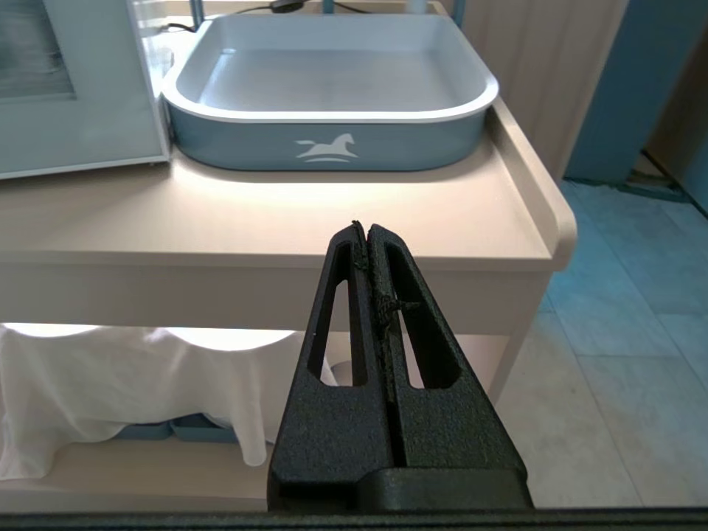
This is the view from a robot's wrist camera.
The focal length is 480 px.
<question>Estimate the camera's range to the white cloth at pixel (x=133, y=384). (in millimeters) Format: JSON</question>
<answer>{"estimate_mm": 662}</answer>
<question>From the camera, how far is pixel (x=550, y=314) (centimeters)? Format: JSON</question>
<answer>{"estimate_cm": 148}</answer>
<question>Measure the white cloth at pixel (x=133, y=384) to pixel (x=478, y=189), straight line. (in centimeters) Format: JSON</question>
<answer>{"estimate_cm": 53}</answer>
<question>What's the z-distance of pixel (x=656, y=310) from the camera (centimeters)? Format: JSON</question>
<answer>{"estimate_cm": 152}</answer>
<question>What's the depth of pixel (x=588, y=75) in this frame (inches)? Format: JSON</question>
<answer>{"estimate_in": 38}</answer>
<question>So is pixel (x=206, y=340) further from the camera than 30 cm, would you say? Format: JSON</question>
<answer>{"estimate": true}</answer>
